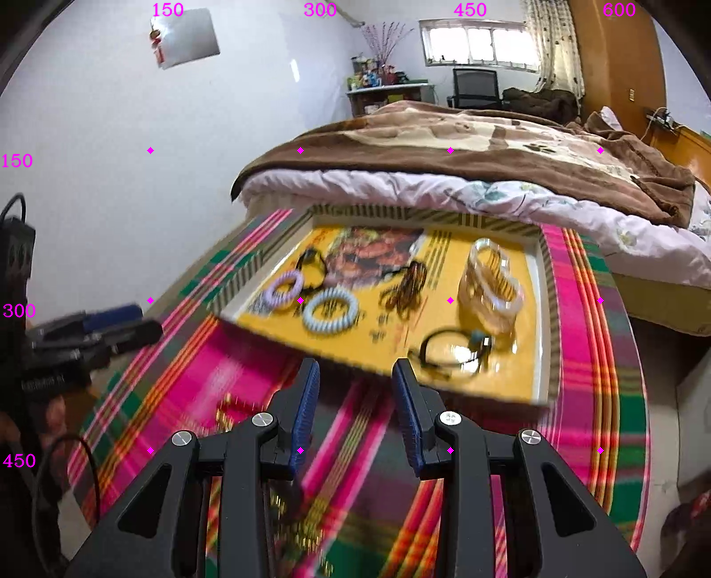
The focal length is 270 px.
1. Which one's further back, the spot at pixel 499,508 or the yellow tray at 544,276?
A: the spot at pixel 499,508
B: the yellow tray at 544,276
B
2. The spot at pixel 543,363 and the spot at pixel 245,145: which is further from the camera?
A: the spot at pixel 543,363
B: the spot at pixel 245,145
B
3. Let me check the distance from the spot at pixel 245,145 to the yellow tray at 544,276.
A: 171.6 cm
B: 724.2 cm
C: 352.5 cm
A
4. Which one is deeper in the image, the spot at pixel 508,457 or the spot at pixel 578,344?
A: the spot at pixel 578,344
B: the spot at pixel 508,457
A
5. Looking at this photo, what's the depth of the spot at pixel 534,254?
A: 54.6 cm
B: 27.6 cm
B
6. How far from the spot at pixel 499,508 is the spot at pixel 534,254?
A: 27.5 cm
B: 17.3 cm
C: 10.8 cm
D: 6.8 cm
A
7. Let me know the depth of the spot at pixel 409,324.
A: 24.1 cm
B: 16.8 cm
A
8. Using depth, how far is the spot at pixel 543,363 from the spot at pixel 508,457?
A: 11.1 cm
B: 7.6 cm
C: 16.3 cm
C
